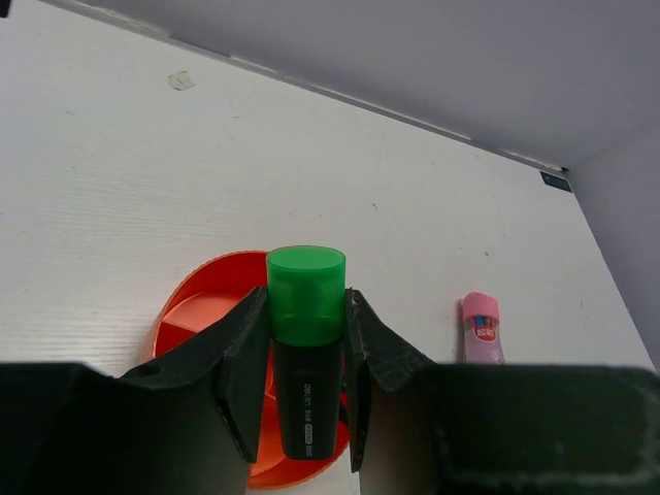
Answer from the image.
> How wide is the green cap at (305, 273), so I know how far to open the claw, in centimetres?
roughly 2.4 centimeters
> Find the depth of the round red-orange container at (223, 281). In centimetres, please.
roughly 32.0 centimeters
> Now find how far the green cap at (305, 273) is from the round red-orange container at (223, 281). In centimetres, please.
roughly 21.1 centimeters
